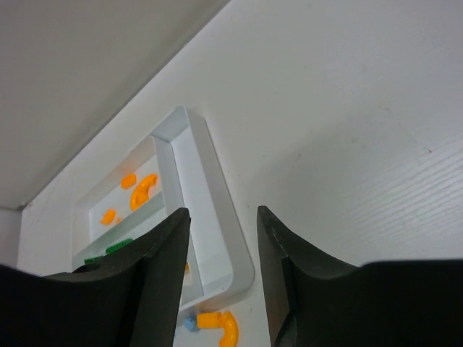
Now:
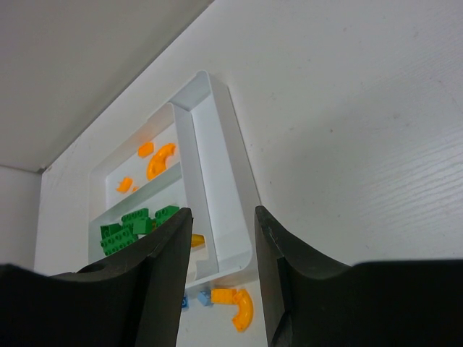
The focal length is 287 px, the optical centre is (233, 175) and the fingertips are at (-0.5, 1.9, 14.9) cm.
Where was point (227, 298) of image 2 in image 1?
[212, 322]
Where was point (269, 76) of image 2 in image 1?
[242, 108]
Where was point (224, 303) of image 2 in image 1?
[210, 327]
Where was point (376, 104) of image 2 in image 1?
[336, 130]
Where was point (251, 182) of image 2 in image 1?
[230, 207]
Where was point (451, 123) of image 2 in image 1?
[399, 144]
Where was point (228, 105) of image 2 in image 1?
[206, 136]
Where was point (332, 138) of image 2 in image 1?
[301, 162]
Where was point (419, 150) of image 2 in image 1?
[376, 169]
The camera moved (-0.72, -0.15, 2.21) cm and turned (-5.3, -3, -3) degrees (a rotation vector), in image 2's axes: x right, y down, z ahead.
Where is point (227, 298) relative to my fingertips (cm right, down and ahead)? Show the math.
In image 1: (212, 322)
Lens distortion: small
With the camera's turn undone = (212, 322) rotated by (5.3, 3, 3) degrees = (221, 289)
Disparity in y = 289 - 298 = -9 px, too small to triangulate
Depth ≈ 32.5 cm
Right of the camera = (x - centre x) · depth / focal length = (227 - 233) · 32.5 / 287 = -0.7 cm
Down from the camera = (y - centre y) · depth / focal length = (298 - 175) · 32.5 / 287 = 13.9 cm
From the fingertips = (right, down, depth) - fingertips = (-0.7, 13.9, 32.5) - (-0.5, 1.9, 14.9) = (-0.2, 12.0, 17.6) cm
Between the fingers? no
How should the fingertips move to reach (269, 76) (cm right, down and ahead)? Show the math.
In image 1: (242, 108)
Lens distortion: small
With the camera's turn undone = (242, 108) rotated by (5.3, 3, 3) degrees = (262, 80)
Disparity in x = 262 - 269 = -7 px, too small to triangulate
Depth ≈ 36.4 cm
Right of the camera = (x - centre x) · depth / focal length = (269 - 233) · 36.4 / 287 = 4.6 cm
Down from the camera = (y - centre y) · depth / focal length = (76 - 175) · 36.4 / 287 = -12.6 cm
From the fingertips = (right, down, depth) - fingertips = (4.6, -12.6, 36.4) - (-0.5, 1.9, 14.9) = (5.1, -14.5, 21.5) cm
Between the fingers? no
